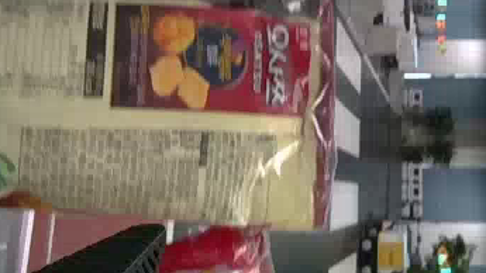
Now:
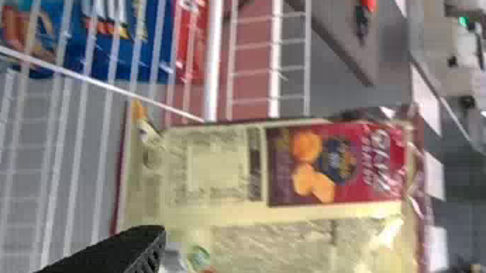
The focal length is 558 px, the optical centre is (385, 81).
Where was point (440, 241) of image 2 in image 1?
[351, 195]
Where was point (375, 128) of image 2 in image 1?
[272, 23]
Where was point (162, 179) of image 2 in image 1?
out of view
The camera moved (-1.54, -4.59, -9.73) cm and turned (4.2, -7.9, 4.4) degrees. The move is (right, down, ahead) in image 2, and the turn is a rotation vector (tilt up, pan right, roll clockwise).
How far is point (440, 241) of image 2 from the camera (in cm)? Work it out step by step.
Same point in image 1: (351, 195)
Lens distortion: small
Corrected for the turn = (351, 195) rotated by (-4.2, 7.9, -4.4) degrees = (439, 238)
Disparity in y = 238 - 241 = -3 px, too small to triangulate
Estimated depth: about 636.0 cm
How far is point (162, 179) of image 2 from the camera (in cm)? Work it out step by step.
Same point in image 1: out of view, so can't triangulate
Estimated depth: about 38.2 cm
